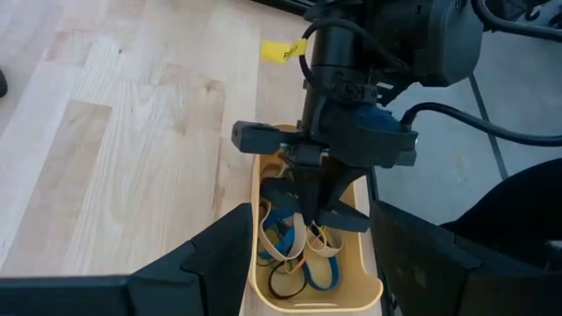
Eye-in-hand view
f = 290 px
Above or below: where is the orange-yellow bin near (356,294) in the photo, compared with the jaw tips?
Below.

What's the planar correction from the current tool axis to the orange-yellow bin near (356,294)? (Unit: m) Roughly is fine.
Right 0.07 m; down 0.19 m.

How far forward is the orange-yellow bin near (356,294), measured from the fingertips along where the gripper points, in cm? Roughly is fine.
About 14 cm.

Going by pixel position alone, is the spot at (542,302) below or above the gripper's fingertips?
Below.

